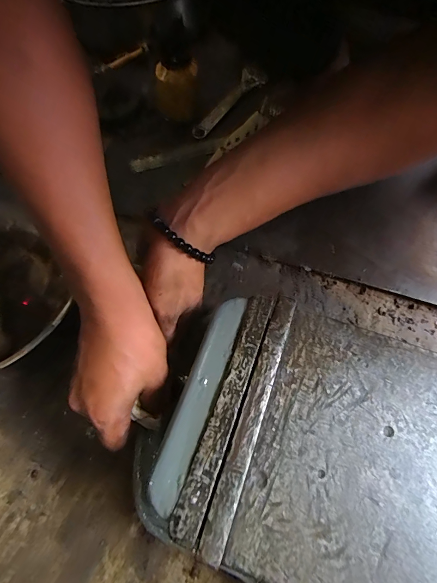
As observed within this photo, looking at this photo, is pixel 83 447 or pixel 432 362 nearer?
pixel 432 362

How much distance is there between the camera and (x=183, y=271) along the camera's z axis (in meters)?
0.269

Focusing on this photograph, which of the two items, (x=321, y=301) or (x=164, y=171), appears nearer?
(x=321, y=301)

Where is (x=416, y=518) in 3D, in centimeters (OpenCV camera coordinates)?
(12.2, 14.0, 21.1)

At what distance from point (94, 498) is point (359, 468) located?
0.242 meters

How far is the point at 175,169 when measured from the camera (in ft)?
1.624

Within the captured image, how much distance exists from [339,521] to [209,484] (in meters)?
0.082

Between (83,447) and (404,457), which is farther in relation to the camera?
(83,447)

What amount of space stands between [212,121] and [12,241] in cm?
32.9

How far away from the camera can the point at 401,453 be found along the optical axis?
0.748ft

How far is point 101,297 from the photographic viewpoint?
9.53 inches

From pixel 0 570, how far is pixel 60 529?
5.6cm

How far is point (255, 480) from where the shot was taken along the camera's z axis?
0.220m

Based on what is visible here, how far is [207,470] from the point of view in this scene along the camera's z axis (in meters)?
0.223

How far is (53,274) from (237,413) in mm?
306

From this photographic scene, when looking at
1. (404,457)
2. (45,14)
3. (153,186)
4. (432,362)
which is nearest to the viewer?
(45,14)

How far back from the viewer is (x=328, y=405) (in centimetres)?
24.0

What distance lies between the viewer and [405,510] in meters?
0.214

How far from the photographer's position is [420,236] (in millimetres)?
437

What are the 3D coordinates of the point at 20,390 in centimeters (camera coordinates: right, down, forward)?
(-21.1, 10.6, 36.7)

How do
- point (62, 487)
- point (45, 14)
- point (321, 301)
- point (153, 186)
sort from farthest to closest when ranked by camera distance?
point (153, 186) → point (321, 301) → point (62, 487) → point (45, 14)

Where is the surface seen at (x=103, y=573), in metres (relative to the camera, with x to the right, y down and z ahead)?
(-0.099, 0.243, 0.297)

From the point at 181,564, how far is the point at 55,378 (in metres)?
0.217
